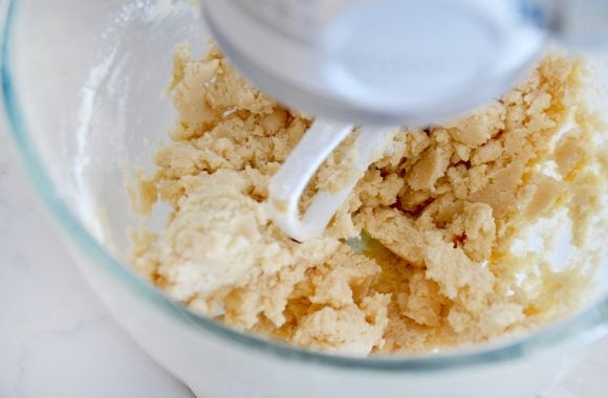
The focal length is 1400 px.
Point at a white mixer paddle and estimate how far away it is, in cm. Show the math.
Location: (306, 171)
Edges: (279, 226), (362, 129)
Apparent size = √((362 − 279)² + (226 − 129)²) = 128 px
Real size ≈ 7.0 cm
Distance from the camera = focal length × real size ÷ apparent size = 1400 × 7.0 ÷ 128 = 76.6 cm
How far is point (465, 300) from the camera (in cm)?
80.5
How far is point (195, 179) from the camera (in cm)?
81.7
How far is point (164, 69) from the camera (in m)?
0.893
